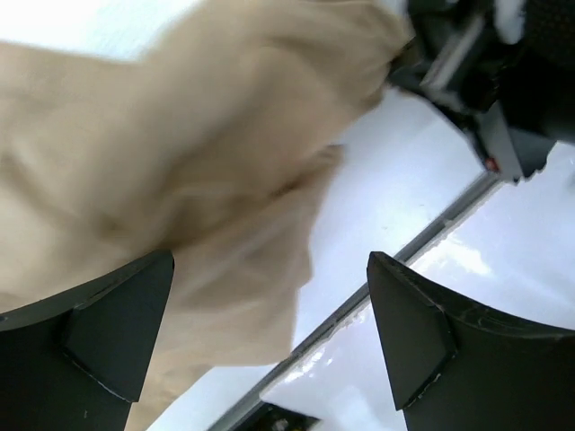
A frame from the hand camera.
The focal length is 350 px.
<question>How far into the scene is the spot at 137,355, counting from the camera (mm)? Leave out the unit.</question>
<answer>116</answer>
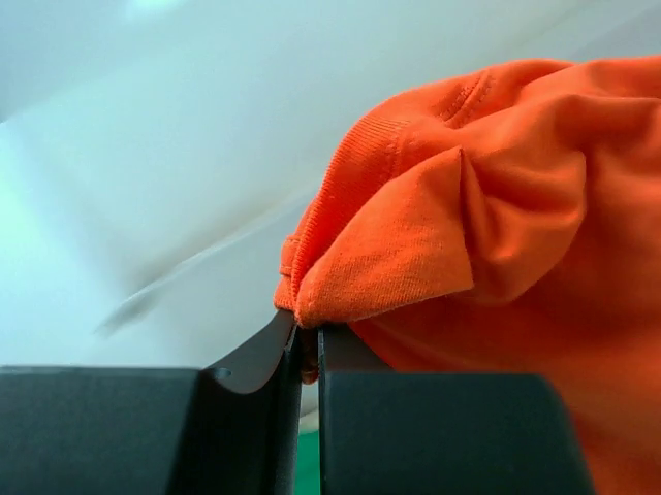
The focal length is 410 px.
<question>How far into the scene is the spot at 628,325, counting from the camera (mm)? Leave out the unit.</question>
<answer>150</answer>
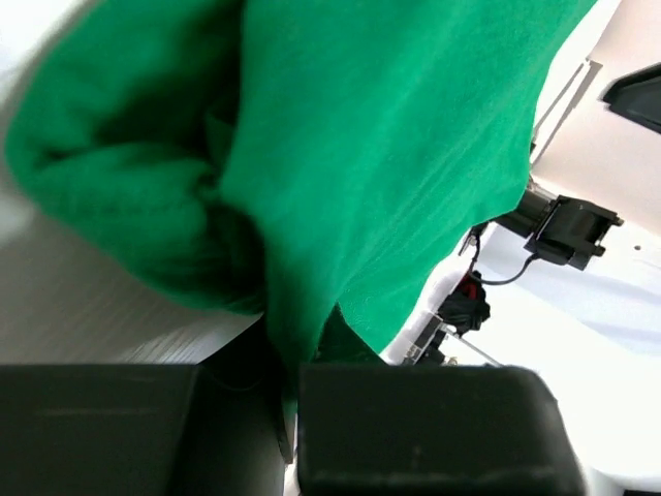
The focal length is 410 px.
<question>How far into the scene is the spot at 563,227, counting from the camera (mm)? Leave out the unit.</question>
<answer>533</answer>
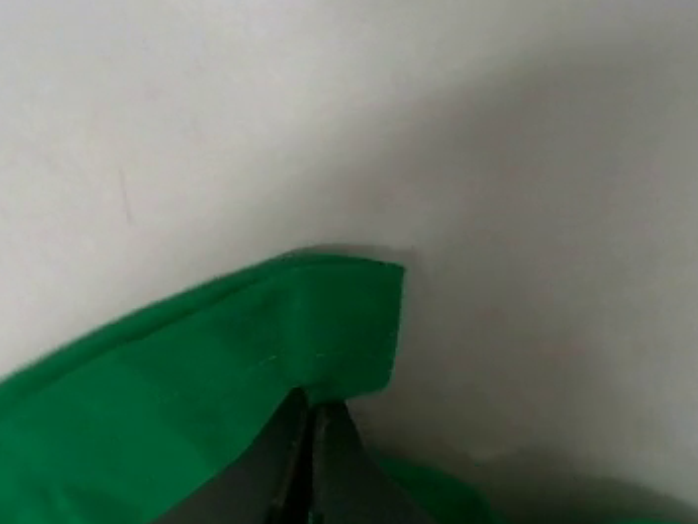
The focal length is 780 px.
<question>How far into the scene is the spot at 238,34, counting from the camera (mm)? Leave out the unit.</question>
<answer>123</answer>
